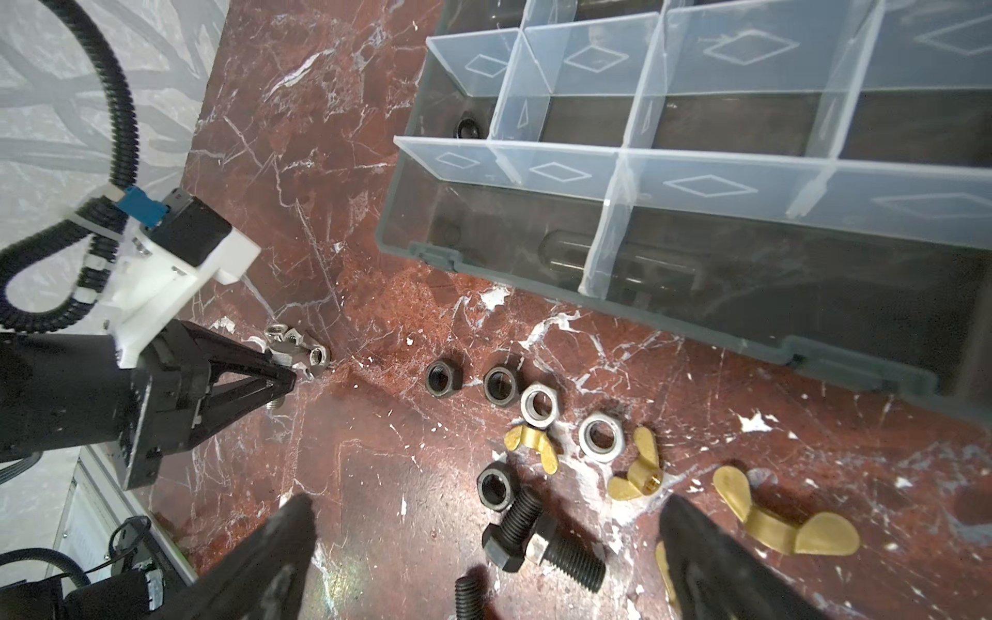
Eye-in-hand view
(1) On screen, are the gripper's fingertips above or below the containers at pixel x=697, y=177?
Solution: Below
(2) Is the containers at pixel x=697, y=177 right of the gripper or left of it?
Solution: right
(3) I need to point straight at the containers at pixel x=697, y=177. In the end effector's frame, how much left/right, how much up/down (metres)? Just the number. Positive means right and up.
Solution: [0.097, 0.068]
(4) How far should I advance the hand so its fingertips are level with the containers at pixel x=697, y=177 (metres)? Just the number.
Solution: 0.100
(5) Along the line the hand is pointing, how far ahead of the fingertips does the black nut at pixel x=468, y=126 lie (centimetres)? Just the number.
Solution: 22.8
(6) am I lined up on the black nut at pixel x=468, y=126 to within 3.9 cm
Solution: No
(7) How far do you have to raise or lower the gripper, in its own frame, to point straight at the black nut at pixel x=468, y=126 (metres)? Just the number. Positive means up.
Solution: 0.086
